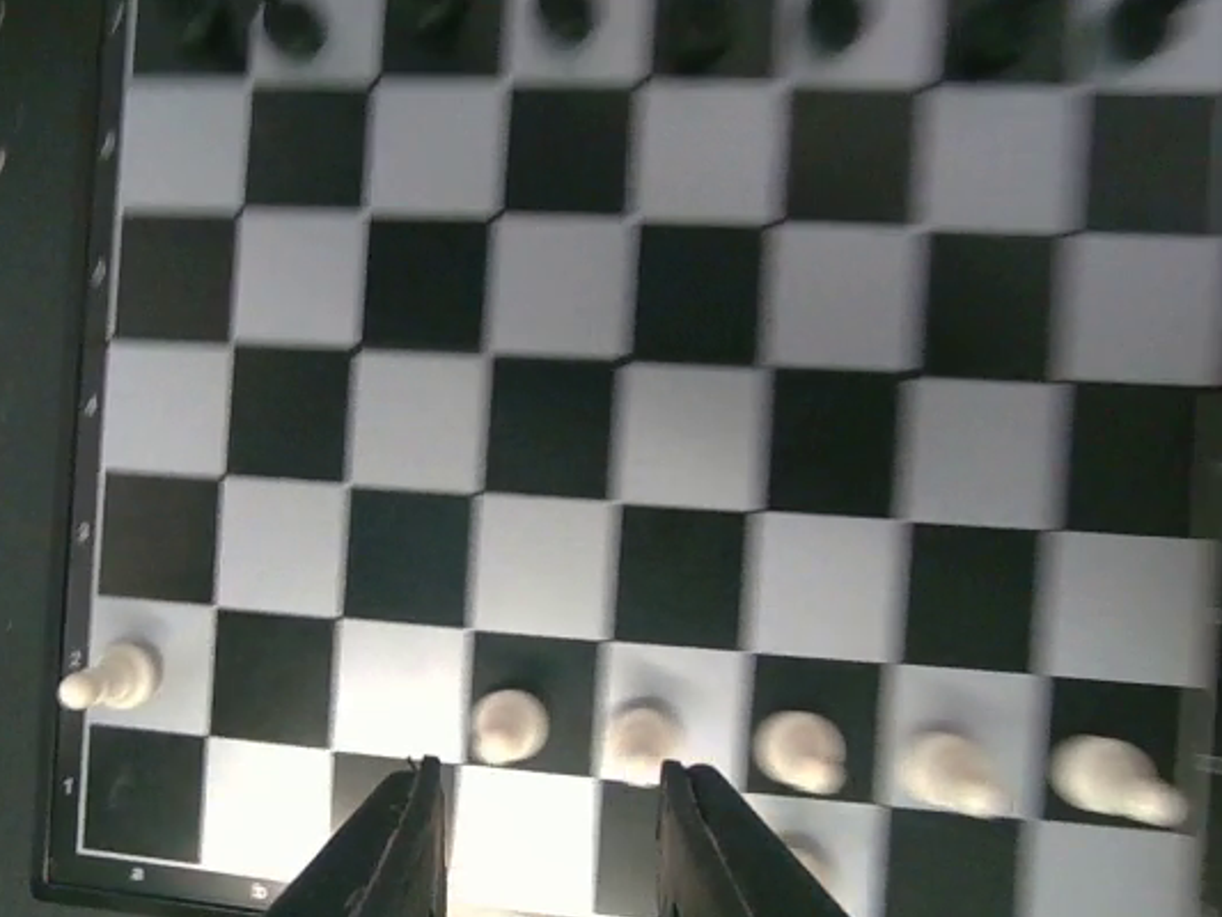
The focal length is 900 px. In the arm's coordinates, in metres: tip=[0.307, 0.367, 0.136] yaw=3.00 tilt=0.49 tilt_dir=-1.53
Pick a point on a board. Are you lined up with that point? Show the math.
Board: pixel (594, 374)
Where the gripper would land: (594, 661)
Offset right in the picture: about 0.001 m
Offset up in the picture: about 0.066 m
Picture right, in the arm's axes = (cos(yaw), sin(yaw)) = (cos(3.00), sin(3.00)) = (-0.990, 0.141)
Picture up, in the arm's axes = (-sin(yaw), cos(yaw)) = (-0.141, -0.990)
Move = offset right * picture right + offset up * picture up = 0.001 * (-0.990, 0.141) + 0.066 * (-0.141, -0.990) = (-0.010, -0.065) m
Target = tip + move = (0.307, 0.367) + (-0.010, -0.065) = (0.297, 0.302) m
Length of the move = sqrt((-0.010)^2 + (-0.065)^2) = 0.066 m
Lined up (within 0.02 m)? 0.066 >= 0.02, so no
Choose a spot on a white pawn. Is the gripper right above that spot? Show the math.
White pawn: pixel (799, 746)
Where the gripper would land: (594, 661)
Offset right in the picture: about 0.044 m
Offset up in the picture: about -0.016 m
Picture right, in the arm's axes = (cos(yaw), sin(yaw)) = (cos(3.00), sin(3.00)) = (-0.990, 0.141)
Picture up, in the arm's axes = (-sin(yaw), cos(yaw)) = (-0.141, -0.990)
Move = offset right * picture right + offset up * picture up = 0.044 * (-0.990, 0.141) + (-0.016) * (-0.141, -0.990) = (-0.041, 0.022) m
Target = tip + move = (0.307, 0.367) + (-0.041, 0.022) = (0.266, 0.389) m
Length of the move = sqrt((-0.041)^2 + 0.022^2) = 0.047 m
Lined up (within 0.02 m)? 0.047 >= 0.02, so no
